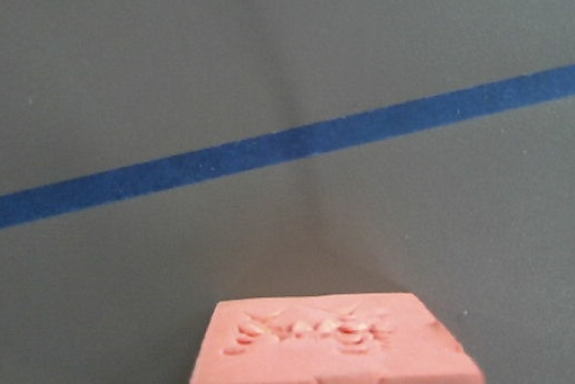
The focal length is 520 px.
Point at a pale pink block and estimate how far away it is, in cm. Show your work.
Pixel: (346, 355)
Edge pixels: (199, 355), (466, 355)
Size in the image = 466 - 199 = 267 px
Actual size ≈ 6.0 cm
Depth = focal length · actual size / size in the image = 520 · 6.0 / 267 = 11.7 cm
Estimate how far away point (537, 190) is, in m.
0.167
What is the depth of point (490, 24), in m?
0.166
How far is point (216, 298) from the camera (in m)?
0.162
